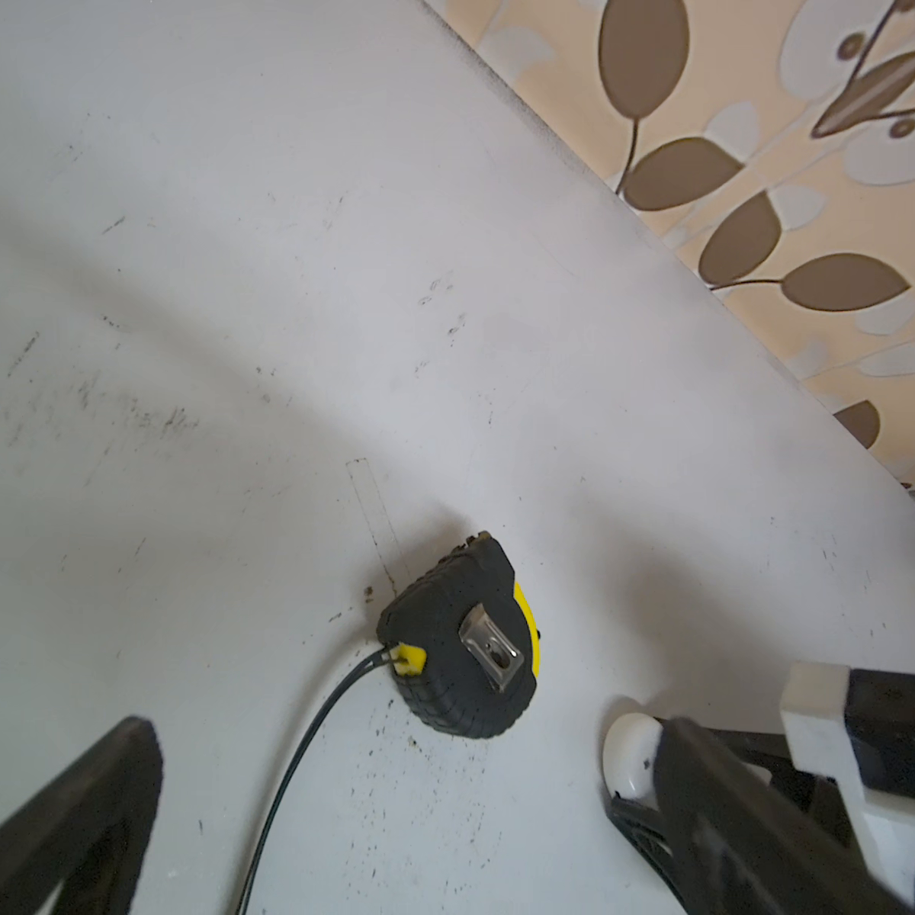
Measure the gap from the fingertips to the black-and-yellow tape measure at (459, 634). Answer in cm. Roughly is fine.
12 centimeters
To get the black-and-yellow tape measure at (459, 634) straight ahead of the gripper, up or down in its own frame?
down
